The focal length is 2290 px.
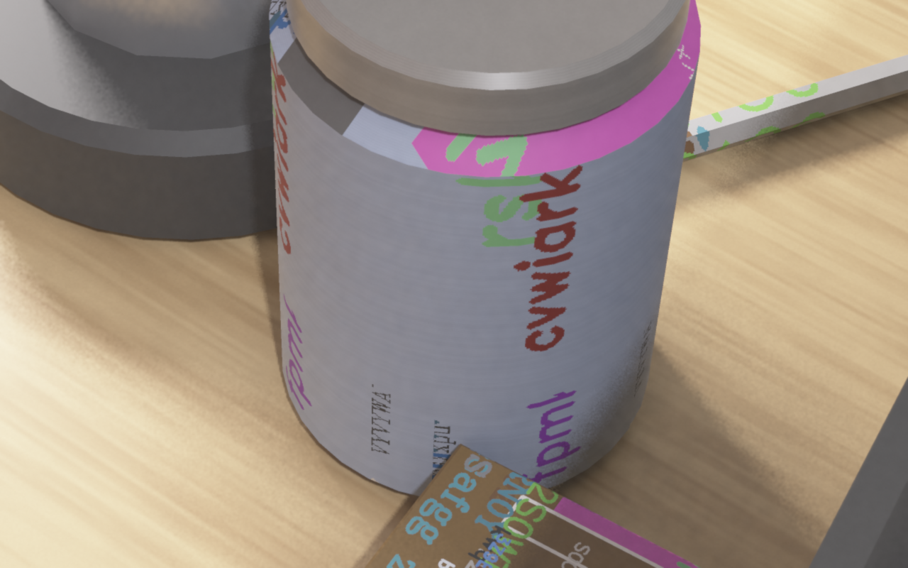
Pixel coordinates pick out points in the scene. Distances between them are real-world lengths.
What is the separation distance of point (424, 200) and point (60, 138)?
127 millimetres

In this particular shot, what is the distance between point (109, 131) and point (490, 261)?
0.121 m

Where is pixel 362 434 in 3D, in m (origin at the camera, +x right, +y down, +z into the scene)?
(-0.019, 0.031, 0.466)

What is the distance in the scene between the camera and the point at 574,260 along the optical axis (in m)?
0.421

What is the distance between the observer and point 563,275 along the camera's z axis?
42.3 centimetres

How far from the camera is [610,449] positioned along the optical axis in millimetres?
482

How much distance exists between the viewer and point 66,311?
1.673 feet

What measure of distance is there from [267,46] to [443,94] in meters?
0.136

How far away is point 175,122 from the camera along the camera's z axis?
0.500 m

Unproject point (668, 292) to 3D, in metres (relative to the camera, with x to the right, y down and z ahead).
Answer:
(0.049, 0.002, 0.520)

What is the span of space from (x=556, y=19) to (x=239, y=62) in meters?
0.135

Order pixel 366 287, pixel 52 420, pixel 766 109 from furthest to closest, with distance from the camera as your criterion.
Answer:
1. pixel 766 109
2. pixel 52 420
3. pixel 366 287

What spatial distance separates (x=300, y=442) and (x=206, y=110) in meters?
0.076

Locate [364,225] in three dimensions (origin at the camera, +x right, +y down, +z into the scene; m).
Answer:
(-0.016, -0.011, 0.417)

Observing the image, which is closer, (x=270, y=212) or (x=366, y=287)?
(x=366, y=287)

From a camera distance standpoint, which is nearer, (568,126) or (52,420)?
(568,126)

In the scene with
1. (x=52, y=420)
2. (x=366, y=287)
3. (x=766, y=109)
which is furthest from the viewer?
(x=766, y=109)

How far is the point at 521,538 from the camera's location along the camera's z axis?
1.443ft

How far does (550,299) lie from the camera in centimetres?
42.7

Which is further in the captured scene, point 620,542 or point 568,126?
point 620,542

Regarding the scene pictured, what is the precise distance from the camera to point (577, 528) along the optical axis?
442 millimetres

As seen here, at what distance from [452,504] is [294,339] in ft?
0.168

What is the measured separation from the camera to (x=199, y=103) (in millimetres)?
504
